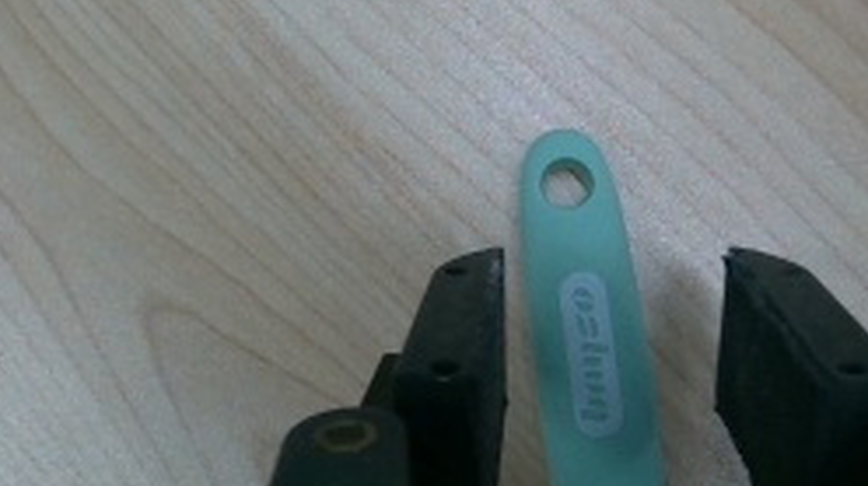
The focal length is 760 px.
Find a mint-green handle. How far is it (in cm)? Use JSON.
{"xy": [596, 389], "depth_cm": 11.7}
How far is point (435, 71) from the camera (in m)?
0.123
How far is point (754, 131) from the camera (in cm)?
12.4
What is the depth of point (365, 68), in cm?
12.3
